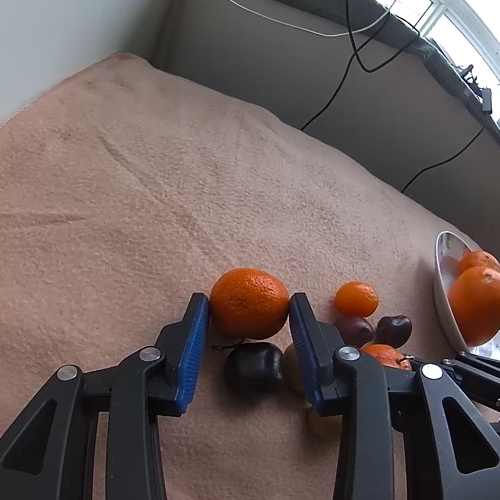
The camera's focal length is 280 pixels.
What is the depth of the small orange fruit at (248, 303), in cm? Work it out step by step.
Physical size ≈ 3.0 cm
Edges: (245, 338), (252, 268)
Size in pixels = √((252 − 245)² + (338 − 268)²) = 70 px
Distance from the camera = focal length × physical size ÷ size in pixels = 280 × 3.0 ÷ 70 = 12.0 cm
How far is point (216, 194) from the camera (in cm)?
18.0
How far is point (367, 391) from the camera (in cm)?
6.1
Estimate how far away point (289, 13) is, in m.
0.303
